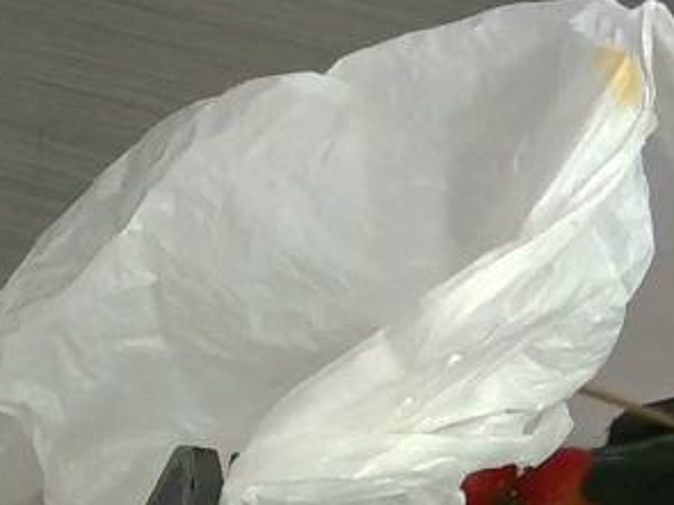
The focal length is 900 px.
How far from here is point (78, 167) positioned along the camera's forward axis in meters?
0.485

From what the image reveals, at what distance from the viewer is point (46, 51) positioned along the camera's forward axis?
0.525 m

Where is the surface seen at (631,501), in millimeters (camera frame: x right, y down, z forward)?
(64, 54, 197)

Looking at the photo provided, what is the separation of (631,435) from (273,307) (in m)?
0.087

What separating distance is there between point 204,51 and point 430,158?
1.310 ft

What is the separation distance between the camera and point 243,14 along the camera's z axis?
582 mm

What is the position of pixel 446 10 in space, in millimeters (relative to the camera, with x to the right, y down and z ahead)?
(71, -159, 631)

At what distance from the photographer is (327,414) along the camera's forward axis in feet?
0.412

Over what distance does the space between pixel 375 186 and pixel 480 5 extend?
0.485 meters

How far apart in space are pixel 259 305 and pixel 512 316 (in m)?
0.063

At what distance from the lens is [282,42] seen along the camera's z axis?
22.69 inches

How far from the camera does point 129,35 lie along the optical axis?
0.548 metres

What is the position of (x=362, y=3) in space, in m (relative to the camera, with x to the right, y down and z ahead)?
(0.015, -0.161, 0.614)

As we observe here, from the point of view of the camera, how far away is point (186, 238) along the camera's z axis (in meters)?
0.191

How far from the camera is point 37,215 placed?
46.1 cm

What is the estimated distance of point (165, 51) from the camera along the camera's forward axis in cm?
54.9
